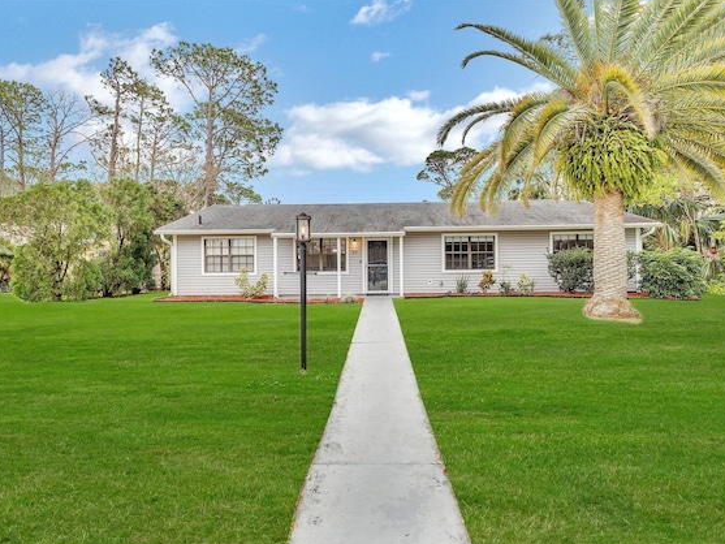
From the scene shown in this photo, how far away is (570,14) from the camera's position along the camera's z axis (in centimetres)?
932

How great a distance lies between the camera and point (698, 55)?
888 cm

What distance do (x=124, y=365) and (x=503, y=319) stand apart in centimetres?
742

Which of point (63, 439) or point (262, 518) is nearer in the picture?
point (262, 518)

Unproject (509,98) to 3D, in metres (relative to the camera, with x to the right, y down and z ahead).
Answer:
(3.53, -4.17, 10.85)

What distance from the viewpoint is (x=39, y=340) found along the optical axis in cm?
860

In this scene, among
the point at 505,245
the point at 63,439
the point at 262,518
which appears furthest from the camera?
the point at 505,245

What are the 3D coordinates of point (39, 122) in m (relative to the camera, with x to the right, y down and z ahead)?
(-20.51, -9.47, 29.16)

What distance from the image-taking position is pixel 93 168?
96.0 feet

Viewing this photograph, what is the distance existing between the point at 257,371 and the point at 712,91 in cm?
958

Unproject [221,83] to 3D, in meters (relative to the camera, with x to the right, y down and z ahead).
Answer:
(-8.26, -11.07, 26.86)

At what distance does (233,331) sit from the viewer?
9368 millimetres

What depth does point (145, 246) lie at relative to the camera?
20.2 metres

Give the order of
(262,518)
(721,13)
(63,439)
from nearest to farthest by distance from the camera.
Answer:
(262,518) < (63,439) < (721,13)

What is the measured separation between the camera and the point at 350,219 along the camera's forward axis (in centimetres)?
1789

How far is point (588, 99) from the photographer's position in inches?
376

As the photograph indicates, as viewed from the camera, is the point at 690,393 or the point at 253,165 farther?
the point at 253,165

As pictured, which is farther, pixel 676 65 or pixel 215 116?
pixel 215 116

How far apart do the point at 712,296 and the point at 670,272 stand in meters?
2.66

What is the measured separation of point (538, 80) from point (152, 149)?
2558 cm

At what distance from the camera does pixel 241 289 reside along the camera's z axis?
665 inches

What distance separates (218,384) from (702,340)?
8.01 m

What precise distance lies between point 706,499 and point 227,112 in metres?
28.6
